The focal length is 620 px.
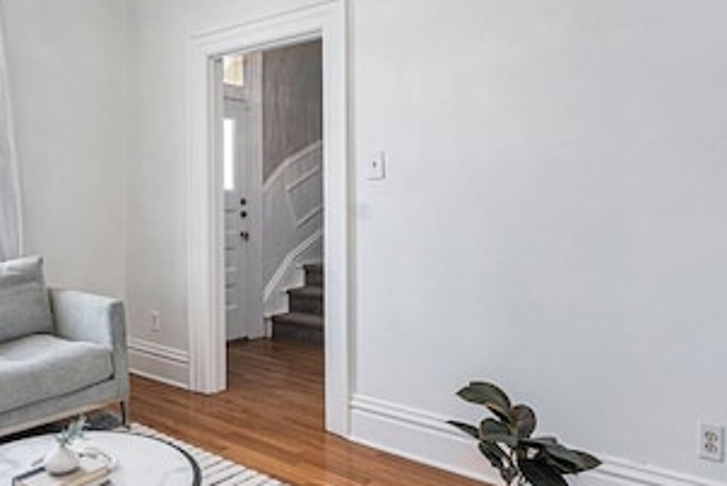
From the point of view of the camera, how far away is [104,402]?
298 centimetres

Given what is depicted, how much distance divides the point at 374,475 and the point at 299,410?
2.86 ft

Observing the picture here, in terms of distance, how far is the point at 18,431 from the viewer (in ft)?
8.97

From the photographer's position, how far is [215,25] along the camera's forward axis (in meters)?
3.58

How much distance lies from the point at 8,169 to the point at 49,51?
0.85 m

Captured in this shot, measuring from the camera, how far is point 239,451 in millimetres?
2951

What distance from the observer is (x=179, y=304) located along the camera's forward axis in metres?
3.90

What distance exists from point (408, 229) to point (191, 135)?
158cm

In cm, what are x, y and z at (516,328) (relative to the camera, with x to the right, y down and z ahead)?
(59, 35, 278)

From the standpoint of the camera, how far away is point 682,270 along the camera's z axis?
249 cm

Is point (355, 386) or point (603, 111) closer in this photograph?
point (603, 111)

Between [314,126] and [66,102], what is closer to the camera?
[66,102]

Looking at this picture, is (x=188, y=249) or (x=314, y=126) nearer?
(x=188, y=249)

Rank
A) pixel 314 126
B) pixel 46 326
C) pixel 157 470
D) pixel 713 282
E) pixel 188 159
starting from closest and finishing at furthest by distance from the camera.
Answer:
pixel 157 470 < pixel 713 282 < pixel 46 326 < pixel 188 159 < pixel 314 126

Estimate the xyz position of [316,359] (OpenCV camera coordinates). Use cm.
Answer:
(-40, 87, 471)

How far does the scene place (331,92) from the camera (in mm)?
3138

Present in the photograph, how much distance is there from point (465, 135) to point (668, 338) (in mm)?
1076

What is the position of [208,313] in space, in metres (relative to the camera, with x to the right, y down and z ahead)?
(-0.99, 0.44, 3.77)

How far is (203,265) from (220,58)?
1.30 m

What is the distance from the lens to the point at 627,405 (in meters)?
2.60

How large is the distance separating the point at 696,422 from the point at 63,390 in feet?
8.43

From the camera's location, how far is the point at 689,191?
2.46 metres

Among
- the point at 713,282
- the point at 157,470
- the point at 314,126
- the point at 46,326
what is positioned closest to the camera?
the point at 157,470
